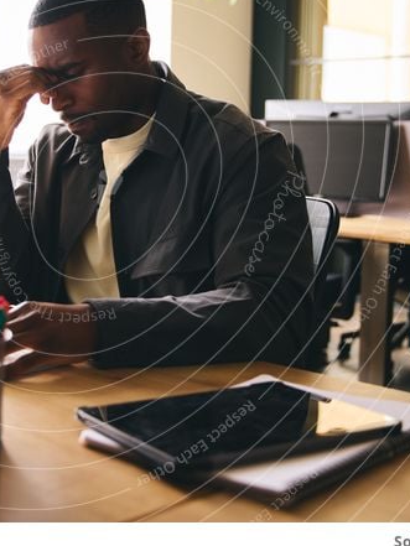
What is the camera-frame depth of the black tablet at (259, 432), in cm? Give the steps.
Opposite edges: (77, 412), (400, 426)
Real size across the view ≈ 30.5 cm
Size in pixels = √((400 − 77)² + (426 − 412)²) = 323 px
Focal length ≈ 880 px
Depth = focal length × real size ÷ size in pixels = 880 × 30.5 ÷ 323 = 83.1 cm
